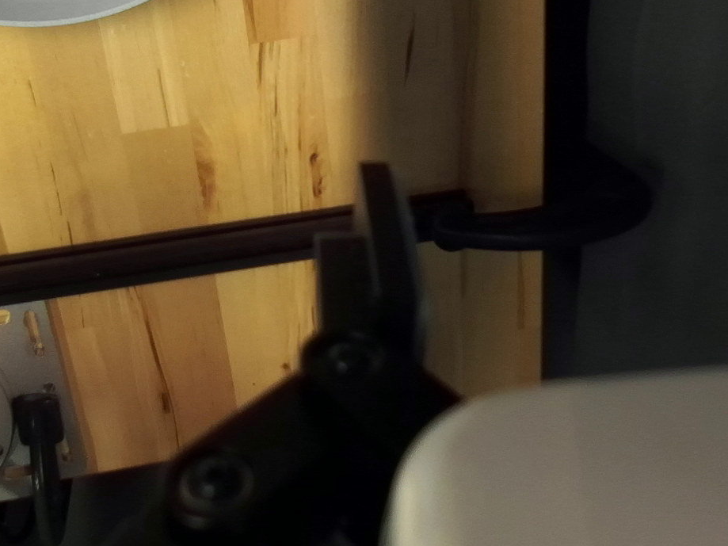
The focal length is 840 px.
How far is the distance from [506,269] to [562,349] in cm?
15.5

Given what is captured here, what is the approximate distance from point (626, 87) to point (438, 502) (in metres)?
0.47

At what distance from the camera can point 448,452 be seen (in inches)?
2.99

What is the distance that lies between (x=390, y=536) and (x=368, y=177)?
71 mm

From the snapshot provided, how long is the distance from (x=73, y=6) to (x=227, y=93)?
0.09 m

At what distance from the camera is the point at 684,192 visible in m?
0.48

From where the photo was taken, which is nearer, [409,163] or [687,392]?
[687,392]

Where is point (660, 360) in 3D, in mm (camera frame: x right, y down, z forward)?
(180, 53, 537)

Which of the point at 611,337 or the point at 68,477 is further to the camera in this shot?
the point at 611,337

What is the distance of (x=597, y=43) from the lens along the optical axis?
0.51m

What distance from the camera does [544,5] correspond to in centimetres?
41.9

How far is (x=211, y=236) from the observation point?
17.36 inches

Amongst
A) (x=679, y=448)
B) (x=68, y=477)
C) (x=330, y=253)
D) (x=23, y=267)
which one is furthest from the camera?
(x=68, y=477)

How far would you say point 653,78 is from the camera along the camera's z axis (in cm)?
47.9

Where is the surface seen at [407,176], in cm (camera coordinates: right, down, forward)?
(2.3, -5.3, 45.7)

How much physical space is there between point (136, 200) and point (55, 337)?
93 mm

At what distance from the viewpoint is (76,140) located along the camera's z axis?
0.41 metres

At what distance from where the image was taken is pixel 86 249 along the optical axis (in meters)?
0.44

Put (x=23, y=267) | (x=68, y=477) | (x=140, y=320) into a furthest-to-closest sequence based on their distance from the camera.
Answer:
(x=68, y=477), (x=140, y=320), (x=23, y=267)

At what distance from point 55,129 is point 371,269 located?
338mm

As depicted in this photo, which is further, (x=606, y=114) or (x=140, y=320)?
(x=606, y=114)

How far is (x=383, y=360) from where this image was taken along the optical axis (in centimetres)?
10.4

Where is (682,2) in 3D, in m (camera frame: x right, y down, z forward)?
(0.166, -0.142, 0.445)
